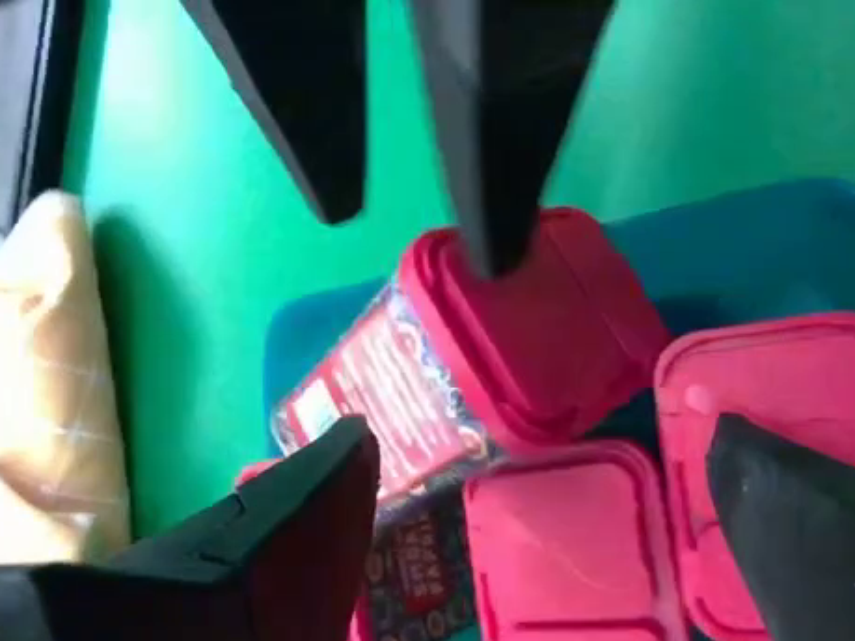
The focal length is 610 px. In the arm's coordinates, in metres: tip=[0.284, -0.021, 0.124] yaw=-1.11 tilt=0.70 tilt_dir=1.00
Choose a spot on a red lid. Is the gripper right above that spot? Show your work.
Red lid: at (569, 539)
Where the gripper would land: (543, 446)
Error right in the picture ≈ -0.004 m
Error up in the picture ≈ -0.018 m
Picture right, in the arm's axes = (cos(yaw), sin(yaw)) = (cos(-1.11), sin(-1.11)) = (0.445, -0.896)
Picture up, in the arm's axes = (-sin(yaw), cos(yaw)) = (0.896, 0.445)
Move = error right * picture right + error up * picture up = -0.004 * (0.445, -0.896) + (-0.018) * (0.896, 0.445) = (-0.018, -0.004) m
Target = tip + move = (0.284, -0.021) + (-0.018, -0.004) = (0.266, -0.025) m
Distance to move = sqrt((-0.018)^2 + (-0.004)^2) = 0.018 m
Lined up (within 0.02 m)? 0.018 < 0.02, so yes
